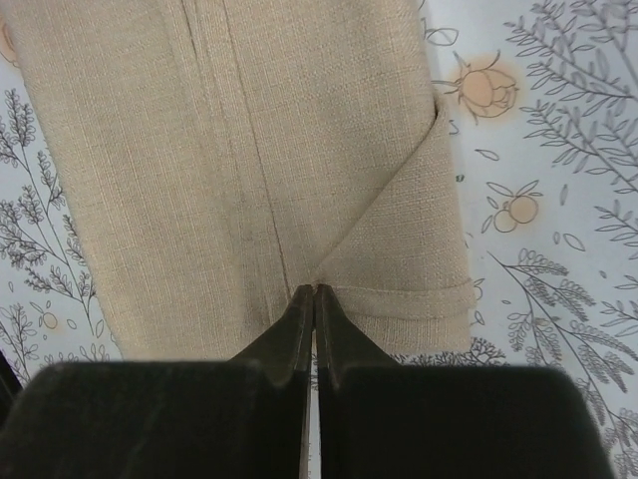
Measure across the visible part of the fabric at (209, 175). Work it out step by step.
True size ≈ 15.3 cm
Endpoints: (62, 180), (450, 169)
Apparent size = √((450 − 62)² + (180 − 169)²) = 388 px
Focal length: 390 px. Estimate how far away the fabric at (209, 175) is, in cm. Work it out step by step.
Depth = focal length × true size / apparent size = 390 × 15.3 / 388 = 15.4 cm
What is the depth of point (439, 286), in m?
0.139
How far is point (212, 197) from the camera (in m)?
0.155
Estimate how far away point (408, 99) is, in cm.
13.1
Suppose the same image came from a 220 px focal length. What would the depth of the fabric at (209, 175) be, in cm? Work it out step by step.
Depth = focal length × true size / apparent size = 220 × 15.3 / 388 = 8.7 cm
